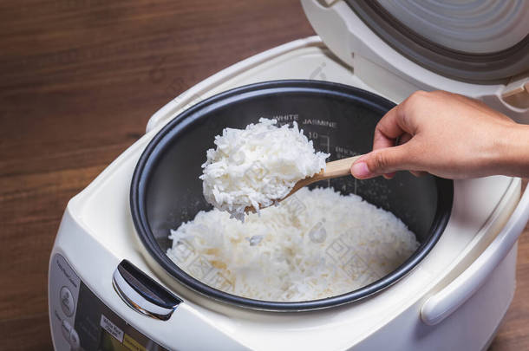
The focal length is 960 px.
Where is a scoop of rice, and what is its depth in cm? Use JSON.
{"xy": [257, 165], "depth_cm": 64.9}
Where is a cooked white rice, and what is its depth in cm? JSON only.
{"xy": [294, 248], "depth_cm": 74.8}
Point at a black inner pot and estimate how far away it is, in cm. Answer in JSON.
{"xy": [328, 133], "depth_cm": 76.0}
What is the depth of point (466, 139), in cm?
61.5
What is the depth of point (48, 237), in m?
0.907
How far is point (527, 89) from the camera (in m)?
0.638
